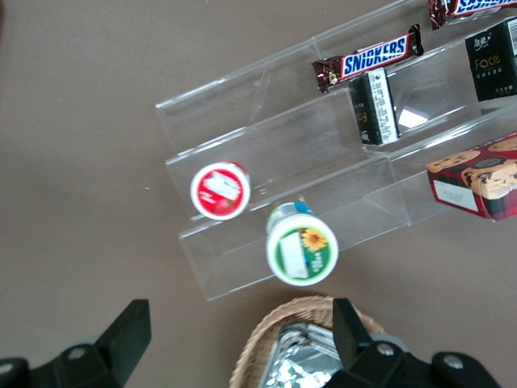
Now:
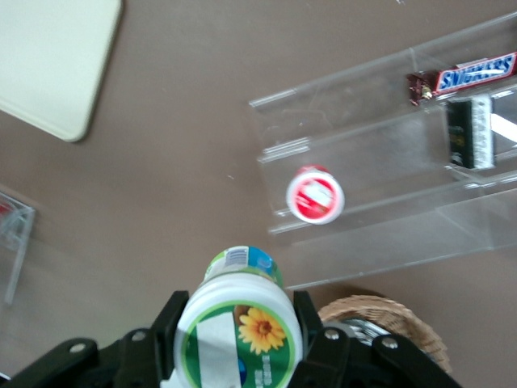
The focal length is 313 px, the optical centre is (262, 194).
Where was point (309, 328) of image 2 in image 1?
on the gripper
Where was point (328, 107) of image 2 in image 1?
[240, 102]
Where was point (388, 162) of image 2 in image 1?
[302, 150]
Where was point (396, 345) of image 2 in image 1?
on the gripper
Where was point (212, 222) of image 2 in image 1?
[131, 241]
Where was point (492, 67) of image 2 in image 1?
[389, 50]
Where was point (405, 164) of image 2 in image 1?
[320, 150]
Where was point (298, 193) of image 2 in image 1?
[201, 188]
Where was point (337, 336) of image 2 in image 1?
on the gripper
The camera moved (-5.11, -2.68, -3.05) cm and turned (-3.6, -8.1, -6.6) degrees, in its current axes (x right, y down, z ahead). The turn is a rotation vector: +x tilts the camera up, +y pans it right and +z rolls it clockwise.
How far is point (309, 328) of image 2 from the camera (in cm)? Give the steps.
Same point in image 1: it moves with the camera, so can't triangulate
Depth by eye ≈ 11.1 cm
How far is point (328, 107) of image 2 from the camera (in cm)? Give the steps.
Same point in image 1: (240, 102)
Lens distortion: small
Without the rotation = (240, 102) rotated by (3.6, 8.1, 6.6) degrees = (296, 81)
Shift in x = 296 - 328 = -32 px
Pixels from centre = 296 - 262 = 34 px
Depth = (focal length * move right - pixels from centre * move ahead) / shift = (313 * (-5.11) - 34 * (-3.05)) / (-32) = (-1599.43 - (-103.7)) / (-32) = -1495.73 / (-32) = 46.7 cm
